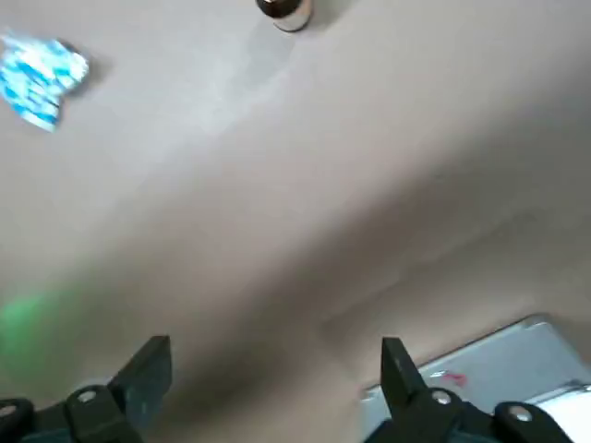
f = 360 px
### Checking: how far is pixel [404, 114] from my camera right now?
37.9 cm.

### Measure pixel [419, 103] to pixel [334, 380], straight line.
37.1 cm.

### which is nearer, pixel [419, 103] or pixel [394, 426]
Pixel [394, 426].

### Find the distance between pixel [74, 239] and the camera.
50.0 cm.

